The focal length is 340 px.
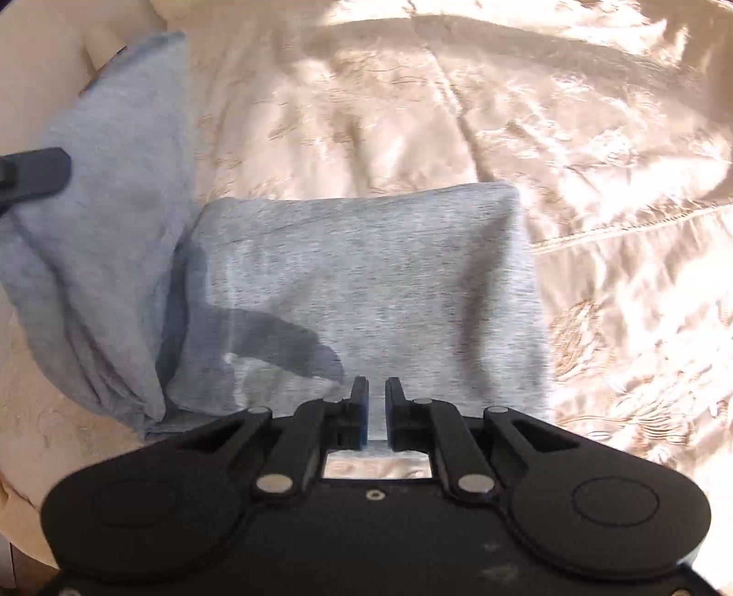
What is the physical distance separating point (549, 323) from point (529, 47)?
42.2 centimetres

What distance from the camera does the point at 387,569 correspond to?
0.122 feet

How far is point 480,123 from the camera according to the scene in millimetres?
310

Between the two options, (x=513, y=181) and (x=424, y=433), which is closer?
(x=424, y=433)

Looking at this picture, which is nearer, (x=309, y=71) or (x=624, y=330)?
(x=624, y=330)

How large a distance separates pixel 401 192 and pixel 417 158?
0.04 m

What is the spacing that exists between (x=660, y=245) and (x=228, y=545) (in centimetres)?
32.5

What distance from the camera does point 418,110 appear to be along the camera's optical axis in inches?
13.31

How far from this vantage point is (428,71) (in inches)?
14.63

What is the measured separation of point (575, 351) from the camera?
0.20 m

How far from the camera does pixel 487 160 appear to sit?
0.28m

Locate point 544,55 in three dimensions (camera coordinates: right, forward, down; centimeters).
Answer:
(24.4, 34.1, -34.1)

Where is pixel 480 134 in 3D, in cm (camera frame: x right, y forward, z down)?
(11.3, 30.2, -16.4)

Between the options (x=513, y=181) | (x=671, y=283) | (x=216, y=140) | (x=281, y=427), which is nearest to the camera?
(x=281, y=427)

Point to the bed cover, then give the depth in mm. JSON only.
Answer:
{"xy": [597, 136], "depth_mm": 264}

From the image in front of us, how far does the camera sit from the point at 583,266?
0.22 metres

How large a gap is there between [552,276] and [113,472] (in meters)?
0.27

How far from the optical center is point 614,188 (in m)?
0.24

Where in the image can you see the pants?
(367, 284)
